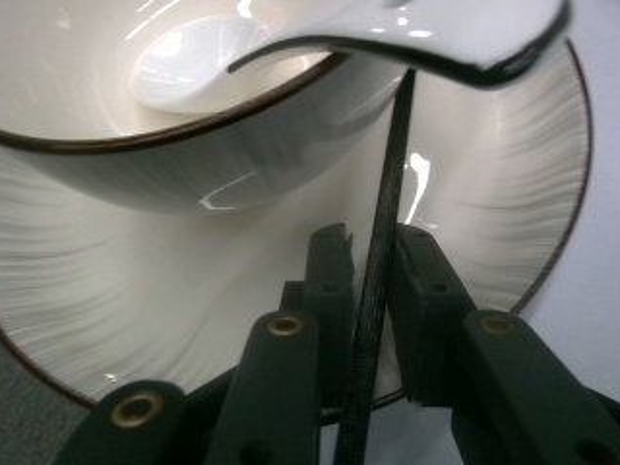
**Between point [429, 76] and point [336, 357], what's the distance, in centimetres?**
11.2cm.

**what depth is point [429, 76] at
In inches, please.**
5.7in.

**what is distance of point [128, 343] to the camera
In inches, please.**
4.5in.

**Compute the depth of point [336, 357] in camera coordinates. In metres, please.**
0.072m.

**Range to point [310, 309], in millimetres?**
73mm.

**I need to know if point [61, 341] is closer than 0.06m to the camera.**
No.

